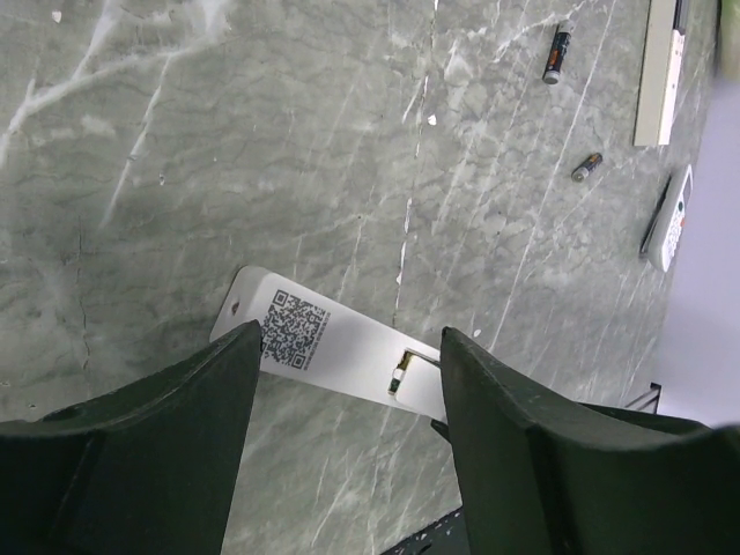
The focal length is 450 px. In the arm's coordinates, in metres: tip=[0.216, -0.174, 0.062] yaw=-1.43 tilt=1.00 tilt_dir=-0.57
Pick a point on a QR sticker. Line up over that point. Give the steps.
QR sticker: pixel (294, 324)
Going straight down, the gripper lands at: (281, 311)
Error right in the image ≈ 0.004 m
Error up in the image ≈ -0.006 m
Image right, in the arm's axes = (cos(yaw), sin(yaw)) = (cos(-1.43), sin(-1.43)) = (0.140, -0.990)
Image up, in the arm's axes = (-sin(yaw), cos(yaw)) = (0.990, 0.140)
Move = error right * image right + error up * image up = 0.004 * (0.140, -0.990) + (-0.006) * (0.990, 0.140) = (-0.005, -0.005) m
New position = tip + move = (0.216, -0.174) + (-0.005, -0.005) = (0.211, -0.179) m
Length of the move = sqrt((-0.005)^2 + (-0.005)^2) = 0.007 m
Already lined up (within 0.02 m)? 0.007 < 0.02, so yes
